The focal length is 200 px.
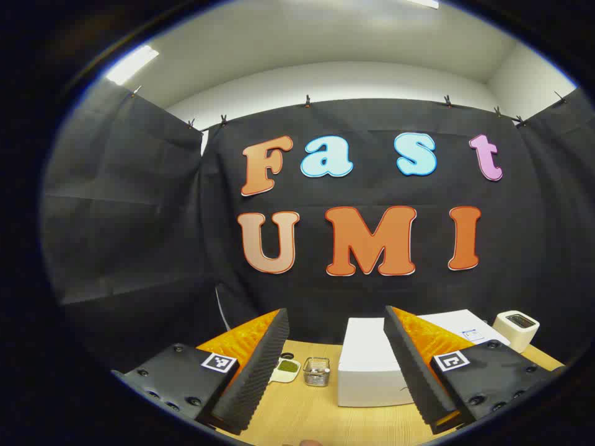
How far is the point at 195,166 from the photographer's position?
1.072 meters

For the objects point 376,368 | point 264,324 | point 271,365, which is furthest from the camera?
point 376,368

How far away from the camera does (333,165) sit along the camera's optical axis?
2.677ft

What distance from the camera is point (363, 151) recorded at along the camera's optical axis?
0.779 m

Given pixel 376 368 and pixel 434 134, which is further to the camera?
pixel 434 134

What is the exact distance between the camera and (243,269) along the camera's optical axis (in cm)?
97.5

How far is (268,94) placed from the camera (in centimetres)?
102.0

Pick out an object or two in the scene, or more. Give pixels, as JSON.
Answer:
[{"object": "white toaster", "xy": [516, 329]}, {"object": "small clear container", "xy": [316, 371]}, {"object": "wooden table", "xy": [308, 415]}]

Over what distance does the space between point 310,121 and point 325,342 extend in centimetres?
124.5

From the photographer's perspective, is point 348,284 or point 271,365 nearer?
point 271,365

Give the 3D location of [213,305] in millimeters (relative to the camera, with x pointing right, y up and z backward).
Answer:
(-483, -501, -941)

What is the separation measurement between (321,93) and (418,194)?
2.744 feet

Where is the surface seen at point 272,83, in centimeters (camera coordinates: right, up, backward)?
(-21.7, 101.6, -98.0)

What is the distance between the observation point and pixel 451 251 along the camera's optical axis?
61.1cm

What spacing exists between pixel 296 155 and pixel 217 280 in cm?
85.2

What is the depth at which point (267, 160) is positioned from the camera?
3.091ft

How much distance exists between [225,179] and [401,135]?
92.5 cm

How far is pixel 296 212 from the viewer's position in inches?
33.29
